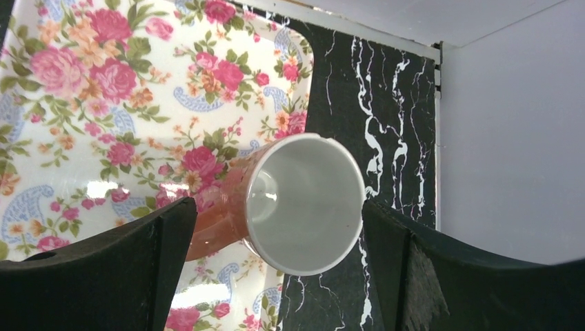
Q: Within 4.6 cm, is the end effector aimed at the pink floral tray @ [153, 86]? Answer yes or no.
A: No
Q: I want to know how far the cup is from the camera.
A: Approximately 25.3 cm
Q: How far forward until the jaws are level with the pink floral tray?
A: Approximately 11.5 cm
